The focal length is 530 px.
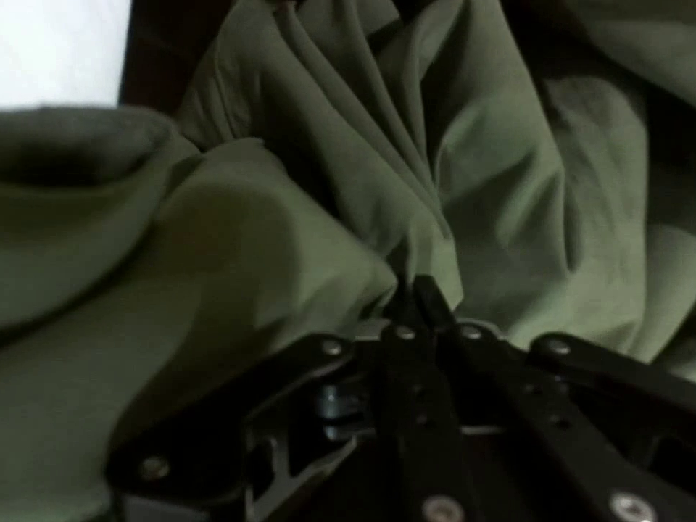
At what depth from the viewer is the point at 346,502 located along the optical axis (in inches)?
3.19

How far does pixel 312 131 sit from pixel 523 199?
3.03 inches

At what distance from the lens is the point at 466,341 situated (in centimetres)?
12.8

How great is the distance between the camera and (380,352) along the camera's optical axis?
0.121m

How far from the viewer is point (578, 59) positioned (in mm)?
233

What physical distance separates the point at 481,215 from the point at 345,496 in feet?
0.422

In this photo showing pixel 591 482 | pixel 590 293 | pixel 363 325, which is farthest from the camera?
pixel 590 293

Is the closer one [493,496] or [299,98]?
[493,496]

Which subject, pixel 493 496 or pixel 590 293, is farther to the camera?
pixel 590 293

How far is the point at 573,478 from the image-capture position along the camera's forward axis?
3.03 inches

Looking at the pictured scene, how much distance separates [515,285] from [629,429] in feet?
0.257

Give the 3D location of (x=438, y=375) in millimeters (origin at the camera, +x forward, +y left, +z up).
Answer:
(106, -18, -22)

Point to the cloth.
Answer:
(499, 181)

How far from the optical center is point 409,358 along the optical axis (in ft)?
0.384

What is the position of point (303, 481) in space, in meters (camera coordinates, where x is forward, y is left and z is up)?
(0.114, 0.010, -0.047)

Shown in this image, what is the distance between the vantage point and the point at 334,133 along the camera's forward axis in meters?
0.162

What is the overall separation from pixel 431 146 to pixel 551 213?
0.047 metres

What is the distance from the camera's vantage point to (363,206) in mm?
162
